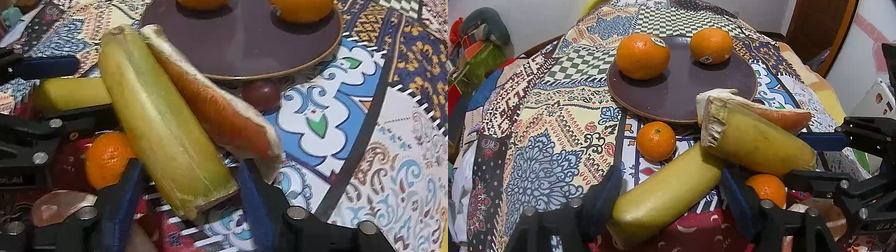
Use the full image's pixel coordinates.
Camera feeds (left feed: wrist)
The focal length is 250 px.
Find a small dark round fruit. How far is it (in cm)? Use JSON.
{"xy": [260, 93], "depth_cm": 15.8}
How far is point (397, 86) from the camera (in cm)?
14.5
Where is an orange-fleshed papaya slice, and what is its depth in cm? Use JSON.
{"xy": [221, 104], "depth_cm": 11.6}
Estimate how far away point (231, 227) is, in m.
0.117
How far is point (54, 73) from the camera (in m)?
0.182
